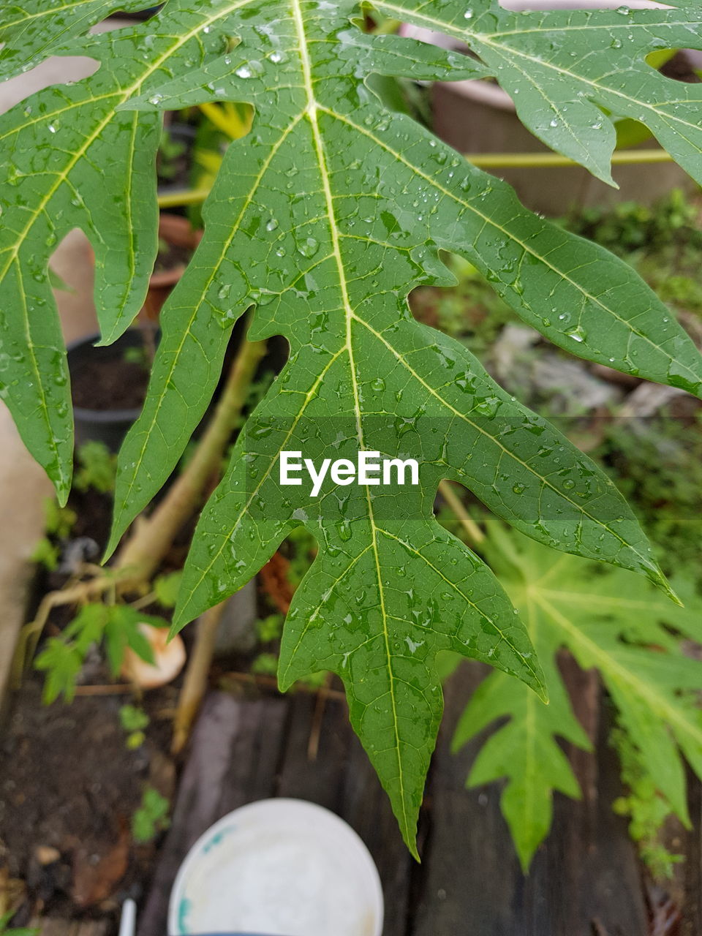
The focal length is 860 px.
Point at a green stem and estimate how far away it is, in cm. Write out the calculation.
Position in the image: (477, 160)
Opposite edges: (158, 197), (671, 156)
Apparent size = sqrt((671 - 158)^2 + (197 - 156)^2) = 515 px
Actual size: about 47.3 cm
Distance = focal length * actual size / apparent size = 860 * 47.3 / 515 = 79.0 cm
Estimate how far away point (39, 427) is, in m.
0.543
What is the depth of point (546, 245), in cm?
53.2
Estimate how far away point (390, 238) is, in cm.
53.3
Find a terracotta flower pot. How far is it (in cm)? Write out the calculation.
Position in the image: (175, 271)
Opposite edges: (152, 317), (183, 217)
Apparent size = sqrt((183 - 152)^2 + (317 - 217)^2) = 105 px
Actual size: about 15.1 cm
Distance = focal length * actual size / apparent size = 860 * 15.1 / 105 = 123.7 cm
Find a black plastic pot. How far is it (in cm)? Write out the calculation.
Position in the image: (101, 417)
Opposite edges: (99, 336), (102, 442)
Apparent size = sqrt((102 - 99)^2 + (442 - 336)^2) = 106 px
Actual size: about 13.8 cm
Distance = focal length * actual size / apparent size = 860 * 13.8 / 106 = 112.0 cm
